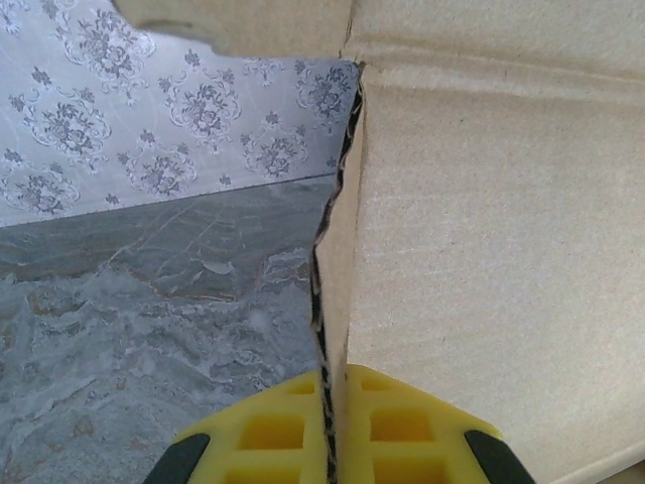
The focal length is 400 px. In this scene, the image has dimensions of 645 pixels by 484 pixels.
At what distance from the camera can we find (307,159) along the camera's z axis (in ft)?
1.396

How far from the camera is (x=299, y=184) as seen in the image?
0.435 meters

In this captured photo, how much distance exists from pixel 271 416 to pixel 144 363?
0.276 metres

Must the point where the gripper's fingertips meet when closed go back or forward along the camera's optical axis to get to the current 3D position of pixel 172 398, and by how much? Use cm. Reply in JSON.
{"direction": "forward", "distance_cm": 19.3}

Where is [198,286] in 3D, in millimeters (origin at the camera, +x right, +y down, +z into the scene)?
(-114, 39, 349)

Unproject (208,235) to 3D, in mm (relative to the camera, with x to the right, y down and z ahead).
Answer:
(-117, -7, 388)

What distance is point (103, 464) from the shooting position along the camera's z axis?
0.849ft

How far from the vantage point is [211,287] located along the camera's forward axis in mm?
348

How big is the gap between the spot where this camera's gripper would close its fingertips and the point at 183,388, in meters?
0.236

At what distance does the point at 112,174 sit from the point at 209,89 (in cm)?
13.3

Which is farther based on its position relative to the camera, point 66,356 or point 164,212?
point 164,212

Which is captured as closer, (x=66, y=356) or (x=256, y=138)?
(x=66, y=356)

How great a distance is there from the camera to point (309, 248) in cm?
37.7

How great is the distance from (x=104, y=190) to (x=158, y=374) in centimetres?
20.5

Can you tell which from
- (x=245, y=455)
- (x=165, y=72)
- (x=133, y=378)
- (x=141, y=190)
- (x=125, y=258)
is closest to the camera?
(x=245, y=455)

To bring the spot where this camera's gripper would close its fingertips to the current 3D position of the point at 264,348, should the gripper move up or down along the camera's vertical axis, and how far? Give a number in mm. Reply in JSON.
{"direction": "down", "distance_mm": 48}

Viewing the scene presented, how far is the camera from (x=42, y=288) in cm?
35.0

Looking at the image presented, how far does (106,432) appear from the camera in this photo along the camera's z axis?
27.2 centimetres

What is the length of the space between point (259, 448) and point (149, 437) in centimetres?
24.5

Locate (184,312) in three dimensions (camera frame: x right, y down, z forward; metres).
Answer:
(-0.120, 0.059, 0.333)

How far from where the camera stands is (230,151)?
15.58 inches

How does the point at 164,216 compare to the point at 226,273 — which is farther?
the point at 164,216

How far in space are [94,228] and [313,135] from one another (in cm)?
24.1

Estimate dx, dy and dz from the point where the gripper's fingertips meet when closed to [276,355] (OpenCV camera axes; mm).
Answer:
(-41, 52, 214)

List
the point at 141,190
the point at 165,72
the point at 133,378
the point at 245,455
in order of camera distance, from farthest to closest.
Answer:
the point at 141,190 > the point at 165,72 > the point at 133,378 > the point at 245,455

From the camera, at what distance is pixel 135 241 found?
1.259 feet
